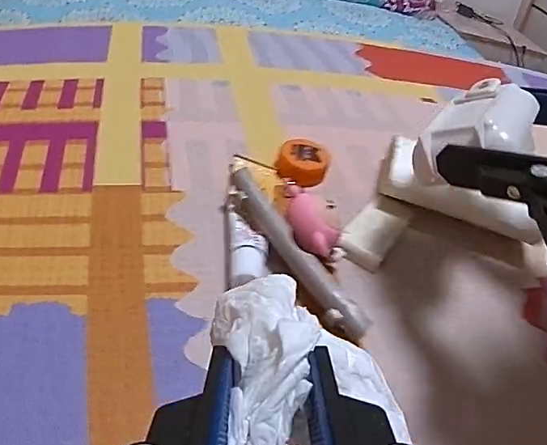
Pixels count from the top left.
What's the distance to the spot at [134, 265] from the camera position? The depth is 0.213 m.
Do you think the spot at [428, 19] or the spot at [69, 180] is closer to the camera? The spot at [69, 180] is nearer.
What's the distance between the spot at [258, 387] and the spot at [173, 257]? Somewhere around 0.123 m.
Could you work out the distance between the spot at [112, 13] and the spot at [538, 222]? It comes to 1.191 m.
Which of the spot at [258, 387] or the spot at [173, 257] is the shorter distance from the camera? The spot at [258, 387] is in front.
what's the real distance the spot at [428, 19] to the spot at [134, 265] About 1.692 m, straight-line.
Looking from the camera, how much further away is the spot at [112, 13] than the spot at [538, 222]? The gap is 0.958 m.
